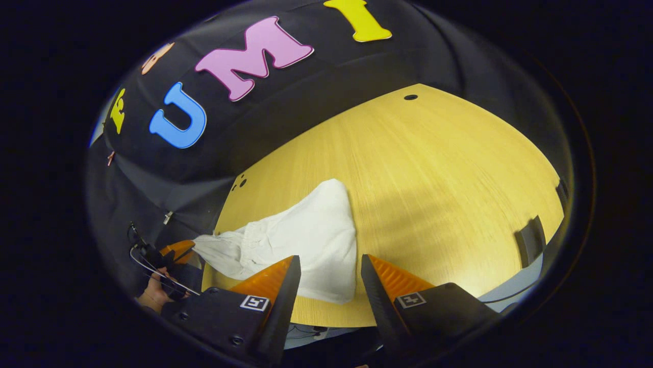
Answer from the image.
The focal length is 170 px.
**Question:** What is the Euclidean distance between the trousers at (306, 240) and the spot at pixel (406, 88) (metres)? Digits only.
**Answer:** 0.765

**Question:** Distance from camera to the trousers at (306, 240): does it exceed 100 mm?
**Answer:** Yes

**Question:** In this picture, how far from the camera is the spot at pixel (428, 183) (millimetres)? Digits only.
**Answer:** 244

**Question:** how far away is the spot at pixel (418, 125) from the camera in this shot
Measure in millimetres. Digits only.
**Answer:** 351

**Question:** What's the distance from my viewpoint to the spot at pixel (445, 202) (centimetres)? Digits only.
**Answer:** 20.5

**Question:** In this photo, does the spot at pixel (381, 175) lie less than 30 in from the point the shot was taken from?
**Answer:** Yes

